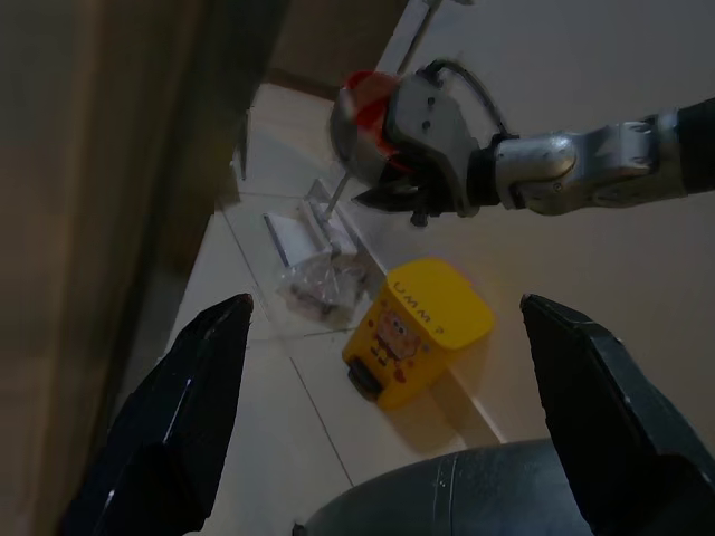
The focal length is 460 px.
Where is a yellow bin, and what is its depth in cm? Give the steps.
Pixel: (426, 317)
Edges: (353, 381), (464, 279)
Apparent size = √((464 - 353)² + (381 - 279)²) = 151 px
Physical size ≈ 30.9 cm
Depth = focal length · physical size / apparent size = 460 · 30.9 / 151 = 94.1 cm
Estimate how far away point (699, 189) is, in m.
0.26
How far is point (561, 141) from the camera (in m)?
0.28
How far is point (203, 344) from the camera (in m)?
0.08
